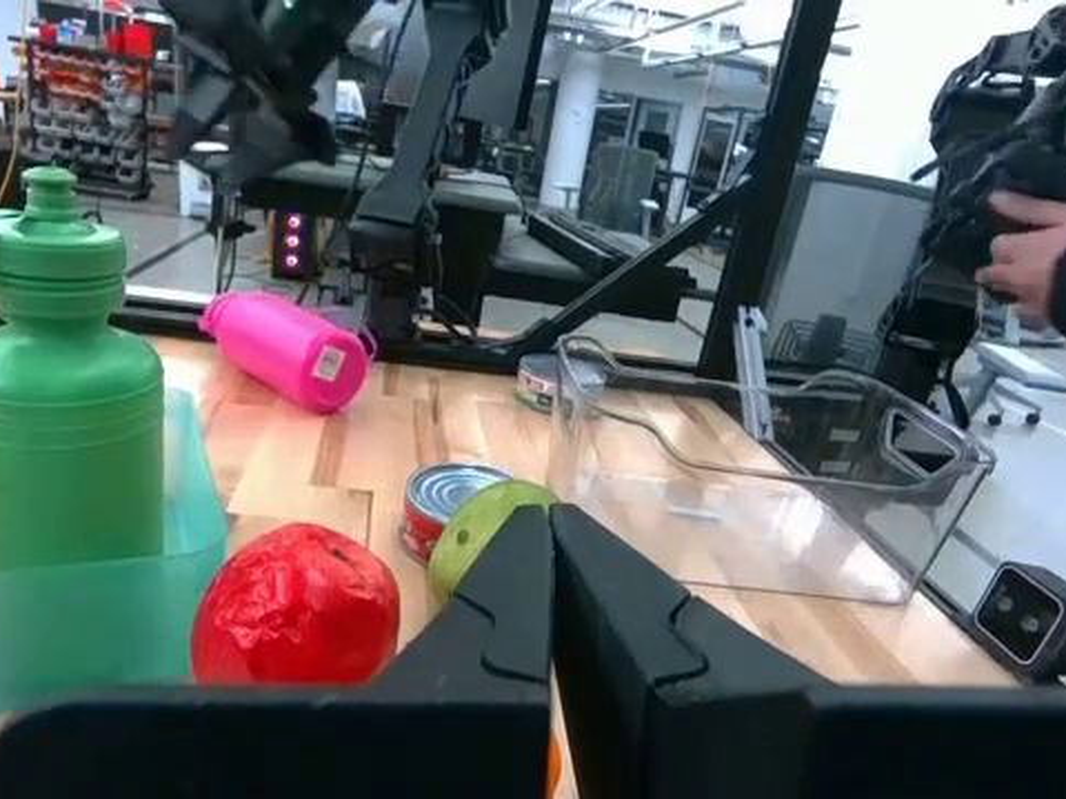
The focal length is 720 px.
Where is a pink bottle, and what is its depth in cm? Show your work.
Location: (283, 351)
Endpoints: (265, 385), (303, 308)
Span in the image = sqrt((303 - 265)**2 + (385 - 308)**2) = 86 px
True span ~ 7.3 cm
Distance from the camera = focal length * true span / span in the image = 720 * 7.3 / 86 = 61.1 cm
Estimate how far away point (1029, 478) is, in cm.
312.3
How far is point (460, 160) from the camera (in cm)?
120.8
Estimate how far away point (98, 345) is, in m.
0.26
